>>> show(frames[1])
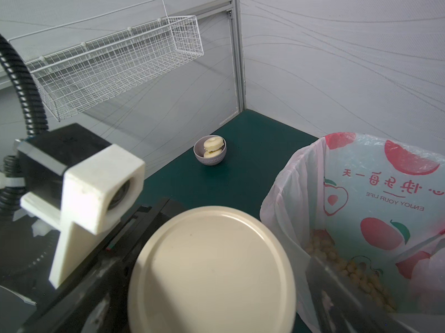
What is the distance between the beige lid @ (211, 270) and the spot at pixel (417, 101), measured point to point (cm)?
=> distance from the beige lid @ (211, 270) to the spot at pixel (417, 101) is roughly 63.2 cm
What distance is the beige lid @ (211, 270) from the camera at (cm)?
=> Relative to the camera, the beige lid @ (211, 270) sits at a depth of 9.1 cm.
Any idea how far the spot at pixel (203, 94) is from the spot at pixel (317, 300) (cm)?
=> Measured point to point, the spot at pixel (203, 94) and the spot at pixel (317, 300) are 77.3 cm apart.
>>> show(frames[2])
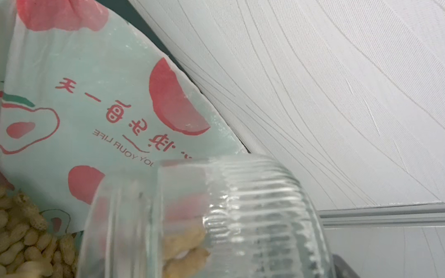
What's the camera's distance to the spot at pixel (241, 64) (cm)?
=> The distance between the lens and the spot at pixel (241, 64) is 53.2 cm.
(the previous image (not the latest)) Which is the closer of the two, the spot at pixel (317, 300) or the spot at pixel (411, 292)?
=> Checking the spot at pixel (317, 300) against the spot at pixel (411, 292), the one with less depth is the spot at pixel (317, 300).
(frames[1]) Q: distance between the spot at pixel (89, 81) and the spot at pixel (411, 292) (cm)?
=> A string stretched from the spot at pixel (89, 81) to the spot at pixel (411, 292) would measure 76.8 cm.
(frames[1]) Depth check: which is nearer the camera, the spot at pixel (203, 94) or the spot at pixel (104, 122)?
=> Looking at the spot at pixel (203, 94) and the spot at pixel (104, 122), what sits nearer the lens is the spot at pixel (104, 122).
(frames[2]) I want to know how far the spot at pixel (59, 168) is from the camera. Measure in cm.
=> Along the camera's viewing axis, the spot at pixel (59, 168) is 23.9 cm out.
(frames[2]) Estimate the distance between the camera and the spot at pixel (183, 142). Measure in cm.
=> From where the picture was taken, the spot at pixel (183, 142) is about 21.5 cm away.
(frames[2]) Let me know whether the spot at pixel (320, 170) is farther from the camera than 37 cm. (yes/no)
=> yes
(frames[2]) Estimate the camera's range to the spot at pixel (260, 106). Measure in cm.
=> Looking through the camera, the spot at pixel (260, 106) is about 59.1 cm away.
